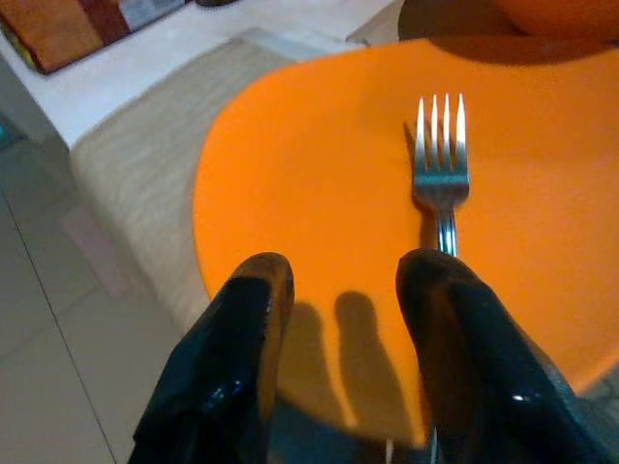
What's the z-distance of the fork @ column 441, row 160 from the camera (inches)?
roughly 7.2 in
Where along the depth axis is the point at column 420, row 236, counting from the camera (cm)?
roughly 16.7 cm
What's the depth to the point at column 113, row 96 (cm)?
roughly 33.4 cm
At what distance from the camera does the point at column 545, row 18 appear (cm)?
roughly 19.6 cm
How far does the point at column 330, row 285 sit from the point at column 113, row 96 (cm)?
roughly 27.8 cm
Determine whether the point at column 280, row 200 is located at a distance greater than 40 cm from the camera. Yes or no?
no
